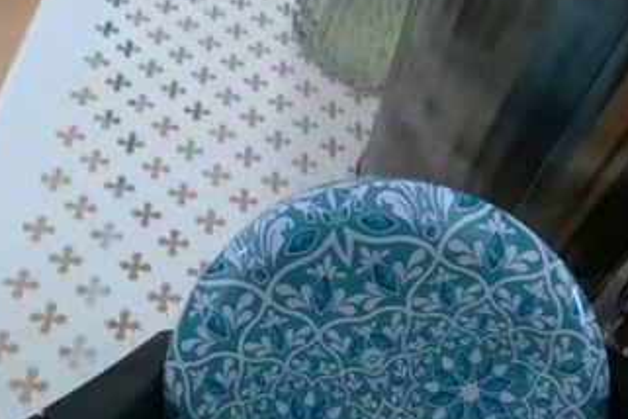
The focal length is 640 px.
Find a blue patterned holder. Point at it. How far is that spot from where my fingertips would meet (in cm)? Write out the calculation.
Where the fingertips would meet: pixel (380, 366), depth: about 10.9 cm
Blue patterned holder: pixel (390, 372), depth: about 8.1 cm
Forward = object depth - fingertip depth = 8.1 - 10.9 = -2.8 cm
Right of the fingertips: about -0.1 cm
Down from the fingertips: about -0.4 cm
Distance = sqrt(forward^2 + right^2 + down^2) = sqrt((-2.8)^2 + (-0.1)^2 + (-0.4)^2) = 2.8 cm
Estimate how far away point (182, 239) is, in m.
0.158
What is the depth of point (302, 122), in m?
0.189
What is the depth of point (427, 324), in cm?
8.1
